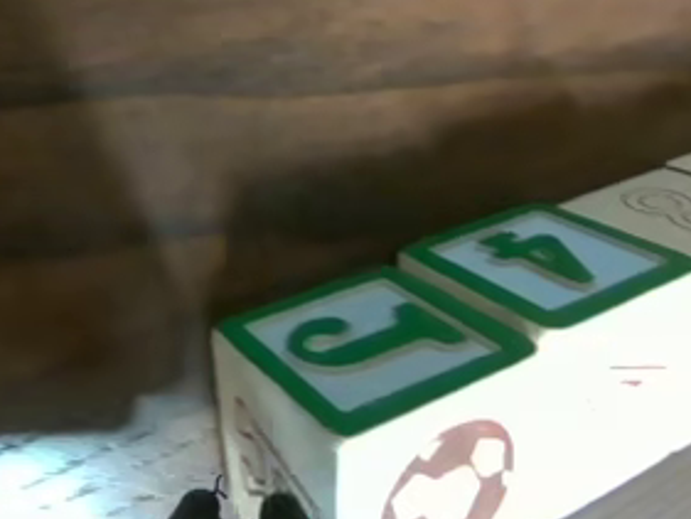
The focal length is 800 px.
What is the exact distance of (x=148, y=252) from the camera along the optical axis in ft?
0.308

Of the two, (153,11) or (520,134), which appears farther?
(520,134)

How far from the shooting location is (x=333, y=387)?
90 mm

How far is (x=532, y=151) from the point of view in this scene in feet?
0.420

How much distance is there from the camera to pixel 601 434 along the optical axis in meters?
0.108

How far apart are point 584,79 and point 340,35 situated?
0.157 feet

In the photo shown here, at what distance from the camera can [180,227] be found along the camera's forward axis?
9.5 centimetres

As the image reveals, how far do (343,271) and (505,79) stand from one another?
37 millimetres

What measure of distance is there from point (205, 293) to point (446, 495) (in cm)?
3.8

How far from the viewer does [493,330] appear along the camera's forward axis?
0.327ft

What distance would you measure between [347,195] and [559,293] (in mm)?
30

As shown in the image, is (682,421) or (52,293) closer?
(52,293)

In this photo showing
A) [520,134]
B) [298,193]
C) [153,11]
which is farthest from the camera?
[520,134]

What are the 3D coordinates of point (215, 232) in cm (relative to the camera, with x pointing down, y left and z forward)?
(-0.3, 1.6, 9.9)

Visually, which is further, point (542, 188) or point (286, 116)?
point (542, 188)

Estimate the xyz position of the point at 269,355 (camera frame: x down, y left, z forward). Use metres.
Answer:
(0.011, 0.009, 0.096)

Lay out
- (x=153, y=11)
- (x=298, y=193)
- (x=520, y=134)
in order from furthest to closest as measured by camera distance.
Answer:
(x=520, y=134) → (x=298, y=193) → (x=153, y=11)

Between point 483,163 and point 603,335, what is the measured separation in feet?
0.109

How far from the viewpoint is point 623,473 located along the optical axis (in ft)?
0.375

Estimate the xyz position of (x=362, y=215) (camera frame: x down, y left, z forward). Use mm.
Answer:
(-6, -2, 112)

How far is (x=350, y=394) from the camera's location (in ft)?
0.292

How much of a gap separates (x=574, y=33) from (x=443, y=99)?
2.6cm

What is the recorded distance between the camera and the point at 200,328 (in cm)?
10.2
